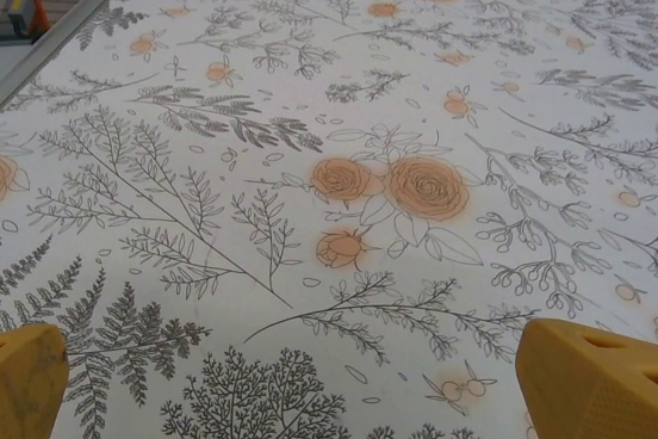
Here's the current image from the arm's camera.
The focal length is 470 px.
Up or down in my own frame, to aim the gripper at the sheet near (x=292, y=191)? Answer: down
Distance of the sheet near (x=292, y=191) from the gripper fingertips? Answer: about 13.2 centimetres
